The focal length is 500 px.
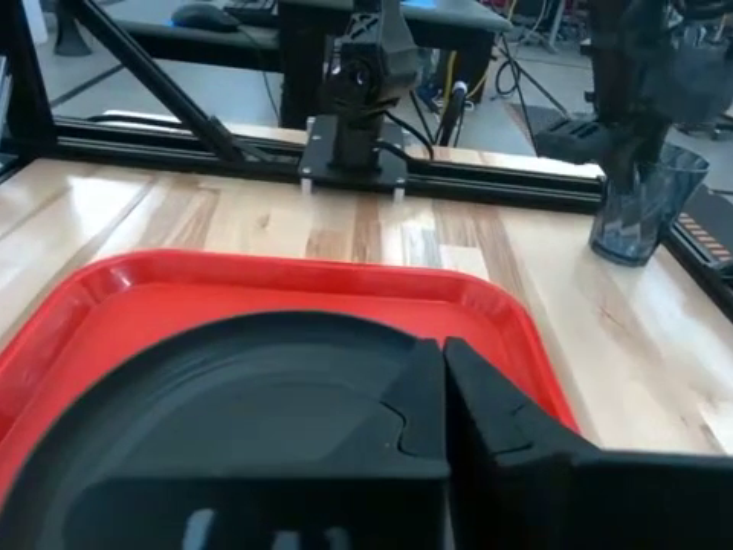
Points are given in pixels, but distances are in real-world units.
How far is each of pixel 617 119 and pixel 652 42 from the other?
0.205 ft

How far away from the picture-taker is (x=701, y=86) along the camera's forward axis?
1.221 feet

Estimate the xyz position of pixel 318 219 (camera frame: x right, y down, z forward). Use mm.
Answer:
(-50, -58, 521)

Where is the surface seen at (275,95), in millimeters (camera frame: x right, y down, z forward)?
(-180, -357, 997)

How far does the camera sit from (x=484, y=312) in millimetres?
414

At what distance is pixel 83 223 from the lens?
1.559 ft

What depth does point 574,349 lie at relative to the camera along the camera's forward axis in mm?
389

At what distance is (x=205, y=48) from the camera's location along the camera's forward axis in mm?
905

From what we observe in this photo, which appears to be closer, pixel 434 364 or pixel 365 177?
pixel 434 364

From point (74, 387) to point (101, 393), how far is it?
5.8 cm

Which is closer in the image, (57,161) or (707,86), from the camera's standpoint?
(707,86)

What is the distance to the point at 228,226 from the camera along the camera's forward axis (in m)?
0.494

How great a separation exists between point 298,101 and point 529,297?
0.699 meters

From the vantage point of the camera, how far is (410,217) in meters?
0.544

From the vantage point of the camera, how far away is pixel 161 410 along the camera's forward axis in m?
0.288

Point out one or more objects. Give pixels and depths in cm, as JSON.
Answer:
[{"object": "tray", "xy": [58, 367], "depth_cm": 32.5}, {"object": "cup", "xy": [642, 202], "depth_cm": 47.7}]

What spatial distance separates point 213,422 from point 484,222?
37.2 cm

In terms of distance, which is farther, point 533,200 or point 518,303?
point 533,200
